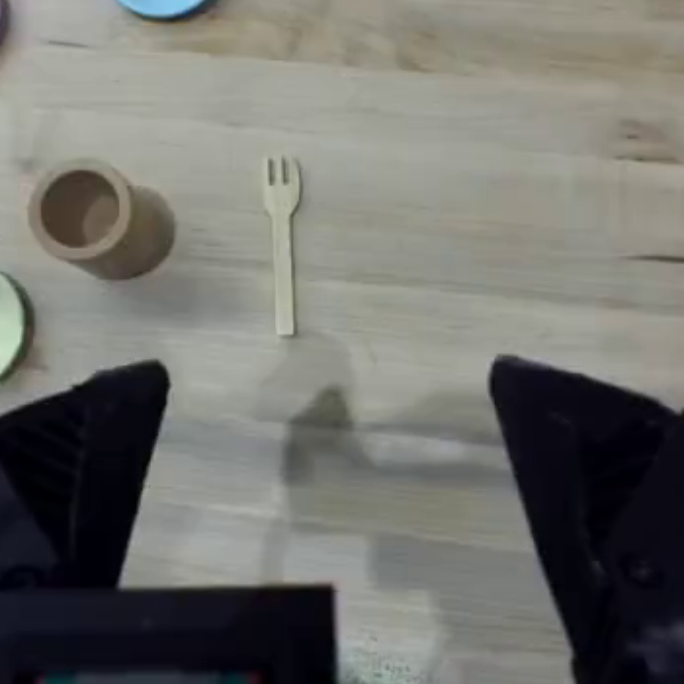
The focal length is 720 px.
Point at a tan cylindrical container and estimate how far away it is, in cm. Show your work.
Pixel: (90, 210)
Opposite edges: (38, 184), (161, 259)
Apparent size = sqrt((161 - 38)**2 + (259 - 184)**2) = 144 px
Physical size ~ 8.0 cm
Depth = focal length * physical size / apparent size = 720 * 8.0 / 144 = 40.0 cm
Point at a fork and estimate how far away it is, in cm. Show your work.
Pixel: (282, 171)
Opposite edges: (281, 157), (281, 335)
Apparent size = 335 - 157 = 178 px
Physical size ~ 11.1 cm
Depth = focal length * physical size / apparent size = 720 * 11.1 / 178 = 44.9 cm
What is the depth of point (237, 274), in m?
0.438
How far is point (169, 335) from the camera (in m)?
0.436
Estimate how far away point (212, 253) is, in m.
0.441
